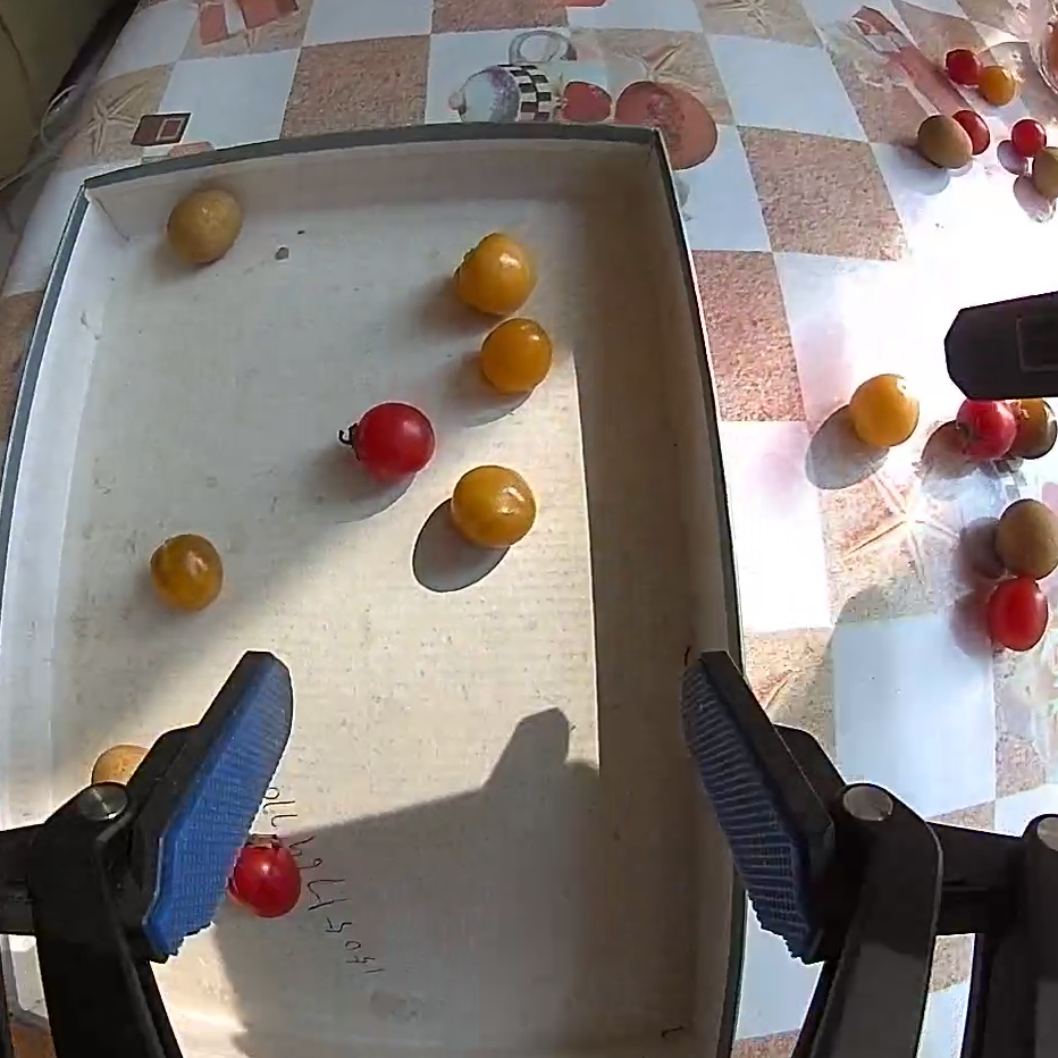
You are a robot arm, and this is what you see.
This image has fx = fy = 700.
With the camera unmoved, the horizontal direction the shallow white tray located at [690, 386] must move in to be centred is left.
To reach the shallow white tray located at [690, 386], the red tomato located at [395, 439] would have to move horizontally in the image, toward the right.
